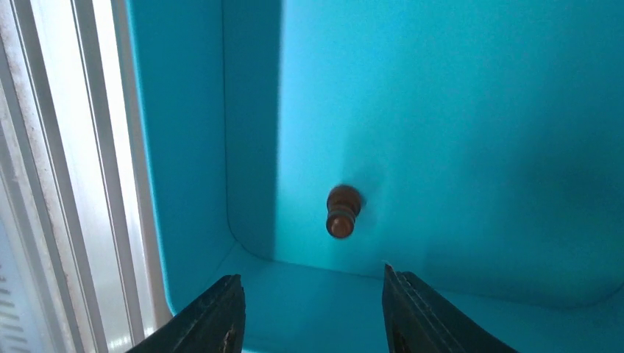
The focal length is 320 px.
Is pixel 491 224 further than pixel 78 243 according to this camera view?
No

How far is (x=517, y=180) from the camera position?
0.129 m

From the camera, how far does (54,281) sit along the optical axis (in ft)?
0.645

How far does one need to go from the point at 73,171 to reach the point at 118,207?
0.095 ft

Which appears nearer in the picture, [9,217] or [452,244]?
[452,244]

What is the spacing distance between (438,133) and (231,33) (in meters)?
0.093

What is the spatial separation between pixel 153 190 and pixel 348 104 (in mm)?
79

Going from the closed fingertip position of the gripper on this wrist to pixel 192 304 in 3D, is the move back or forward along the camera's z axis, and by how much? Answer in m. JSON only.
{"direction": "back", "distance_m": 0.023}

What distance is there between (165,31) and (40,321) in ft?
0.773

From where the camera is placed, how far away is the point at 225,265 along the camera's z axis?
154 mm

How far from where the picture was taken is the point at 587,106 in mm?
115

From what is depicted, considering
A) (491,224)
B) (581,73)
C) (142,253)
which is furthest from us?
(142,253)

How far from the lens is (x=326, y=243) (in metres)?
0.155

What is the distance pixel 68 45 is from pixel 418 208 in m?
0.173

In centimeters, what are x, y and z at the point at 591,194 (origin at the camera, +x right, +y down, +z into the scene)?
(11.3, 0.6, 12.6)

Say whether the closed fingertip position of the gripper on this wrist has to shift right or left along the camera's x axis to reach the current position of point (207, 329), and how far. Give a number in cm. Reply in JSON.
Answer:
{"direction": "left", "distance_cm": 2.4}

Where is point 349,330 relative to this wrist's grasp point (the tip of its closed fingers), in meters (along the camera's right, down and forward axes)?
(0.013, 0.027, 0.032)

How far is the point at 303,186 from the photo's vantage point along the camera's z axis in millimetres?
147

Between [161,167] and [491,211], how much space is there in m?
0.131

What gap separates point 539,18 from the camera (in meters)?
0.109

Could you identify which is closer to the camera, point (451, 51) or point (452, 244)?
point (451, 51)

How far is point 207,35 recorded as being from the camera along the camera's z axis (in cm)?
11.5

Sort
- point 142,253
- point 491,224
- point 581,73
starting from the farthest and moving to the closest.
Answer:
point 142,253
point 491,224
point 581,73

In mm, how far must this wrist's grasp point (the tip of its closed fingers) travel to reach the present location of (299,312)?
45

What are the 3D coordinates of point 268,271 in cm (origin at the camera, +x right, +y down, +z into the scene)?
(-2.2, 4.6, 15.7)

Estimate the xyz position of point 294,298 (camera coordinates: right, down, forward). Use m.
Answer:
(-0.008, 0.053, 0.141)

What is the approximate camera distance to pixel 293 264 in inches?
6.41
